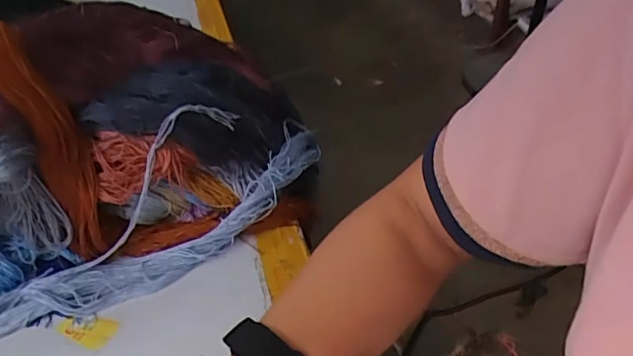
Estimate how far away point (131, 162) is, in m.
0.439
